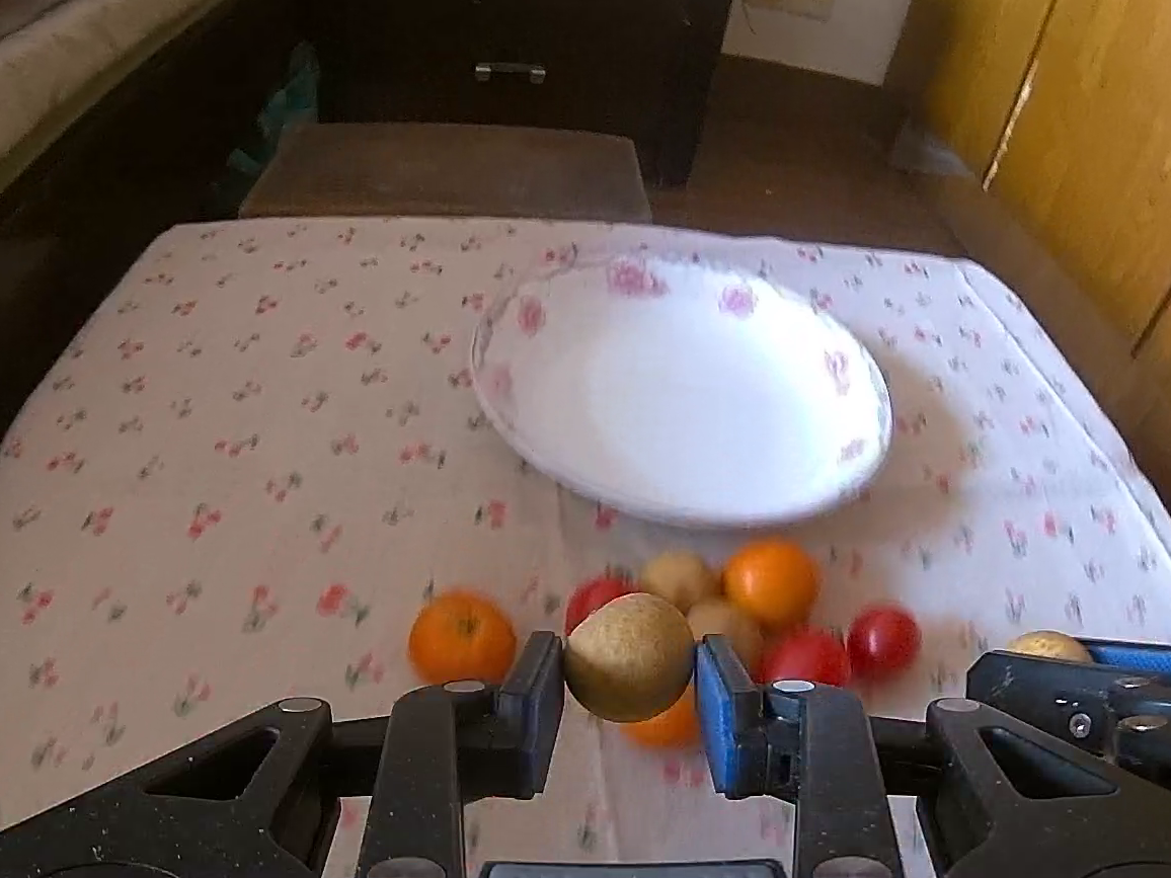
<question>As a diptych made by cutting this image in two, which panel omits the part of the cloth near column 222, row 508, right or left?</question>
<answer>right</answer>
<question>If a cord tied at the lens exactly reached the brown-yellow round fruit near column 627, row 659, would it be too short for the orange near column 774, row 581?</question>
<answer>yes</answer>
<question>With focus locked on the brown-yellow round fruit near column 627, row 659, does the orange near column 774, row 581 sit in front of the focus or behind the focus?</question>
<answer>behind the focus</answer>
